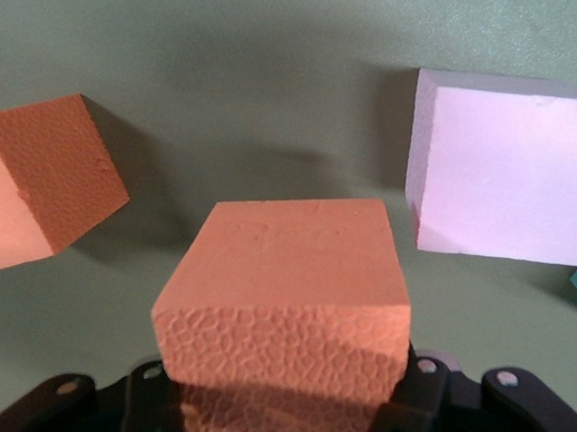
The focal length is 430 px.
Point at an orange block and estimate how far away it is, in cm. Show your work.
Location: (46, 182)
Edge pixels: (17, 108), (54, 253)
Apparent size = sqrt((54 - 17)^2 + (253 - 108)^2) = 150 px
Physical size: about 6.1 cm
Distance from the camera = focal length * physical size / apparent size = 430 * 6.1 / 150 = 17.5 cm
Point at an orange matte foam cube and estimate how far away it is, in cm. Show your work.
Location: (286, 298)
Edge pixels: (164, 287), (409, 305)
Apparent size = sqrt((409 - 164)^2 + (305 - 287)^2) = 246 px
Physical size: about 5.8 cm
Distance from the camera = focal length * physical size / apparent size = 430 * 5.8 / 246 = 10.1 cm
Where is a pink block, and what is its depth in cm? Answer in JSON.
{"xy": [514, 154], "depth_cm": 14.1}
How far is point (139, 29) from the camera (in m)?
0.197
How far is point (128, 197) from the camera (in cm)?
22.5
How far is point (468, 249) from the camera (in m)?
0.153
